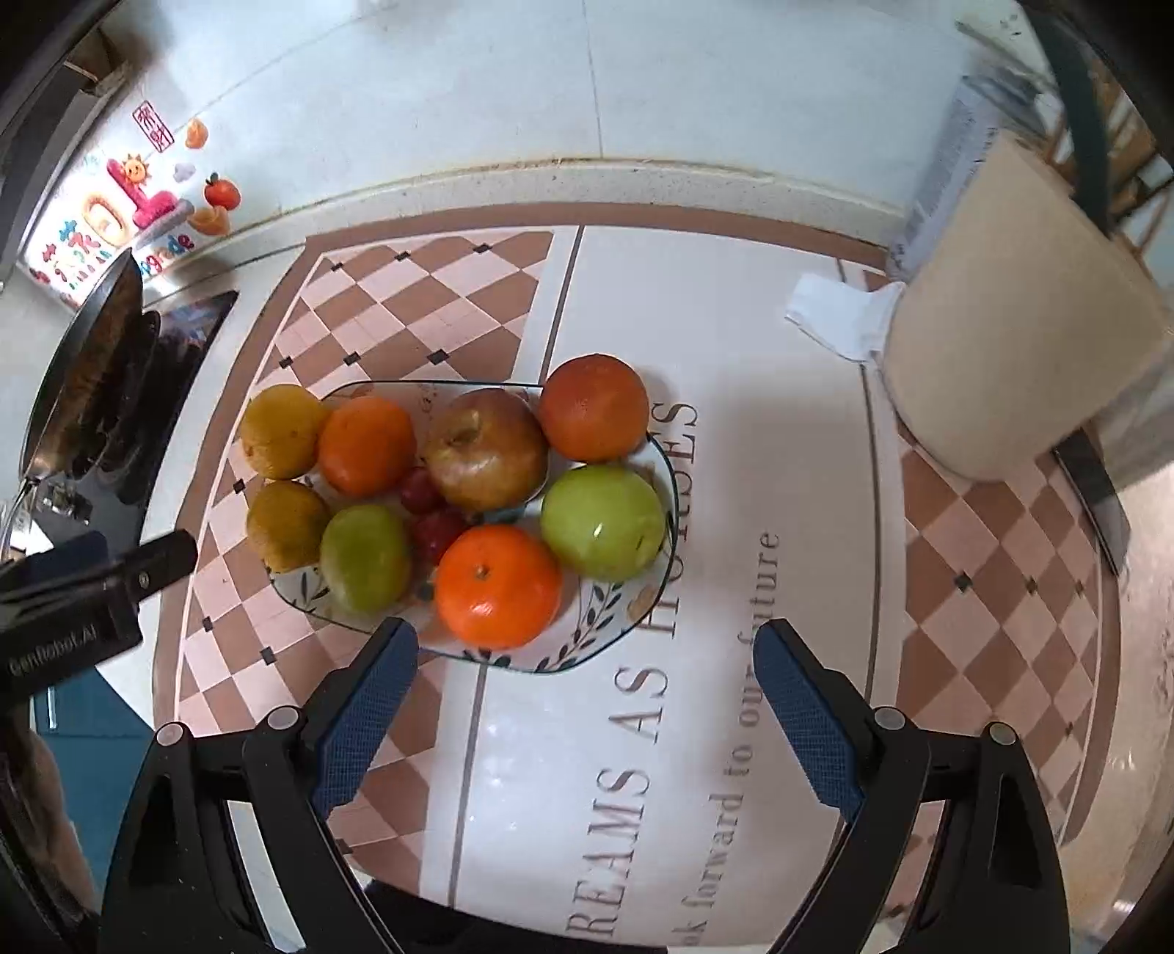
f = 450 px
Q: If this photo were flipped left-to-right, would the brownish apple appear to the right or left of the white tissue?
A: Right.
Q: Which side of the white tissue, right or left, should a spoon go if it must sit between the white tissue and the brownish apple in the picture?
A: Left.
